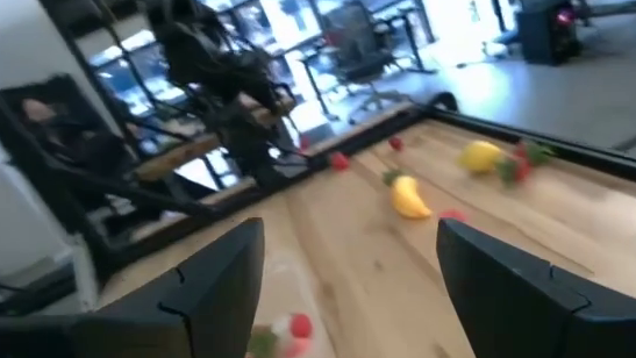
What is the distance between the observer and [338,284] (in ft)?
1.457

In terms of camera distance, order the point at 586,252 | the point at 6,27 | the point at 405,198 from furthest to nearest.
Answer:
the point at 6,27
the point at 405,198
the point at 586,252

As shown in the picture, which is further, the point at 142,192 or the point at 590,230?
the point at 142,192

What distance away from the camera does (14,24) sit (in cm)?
273.9

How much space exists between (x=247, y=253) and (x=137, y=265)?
0.762 meters

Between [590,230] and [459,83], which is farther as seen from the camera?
[459,83]

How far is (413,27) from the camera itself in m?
3.824

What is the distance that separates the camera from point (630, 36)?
2.866 meters

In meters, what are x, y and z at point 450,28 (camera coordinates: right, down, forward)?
(1.400, -1.591, 3.911)

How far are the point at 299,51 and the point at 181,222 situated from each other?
3102 mm

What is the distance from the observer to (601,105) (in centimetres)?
218.1

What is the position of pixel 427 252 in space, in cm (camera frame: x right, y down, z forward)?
(12.4, 8.4, 42.9)

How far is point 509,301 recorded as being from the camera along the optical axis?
0.074 metres

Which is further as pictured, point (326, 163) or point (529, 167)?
point (326, 163)

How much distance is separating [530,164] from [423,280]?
0.782ft

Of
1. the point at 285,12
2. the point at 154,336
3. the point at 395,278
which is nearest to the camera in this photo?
the point at 154,336

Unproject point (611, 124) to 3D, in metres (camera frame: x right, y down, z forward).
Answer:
(1.559, -0.288, 1.950)

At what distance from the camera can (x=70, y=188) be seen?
0.684m

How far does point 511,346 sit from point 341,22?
3.899m

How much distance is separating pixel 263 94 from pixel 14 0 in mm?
3170

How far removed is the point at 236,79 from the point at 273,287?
32.1cm

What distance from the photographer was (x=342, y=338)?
1.206ft

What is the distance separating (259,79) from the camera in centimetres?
60.9
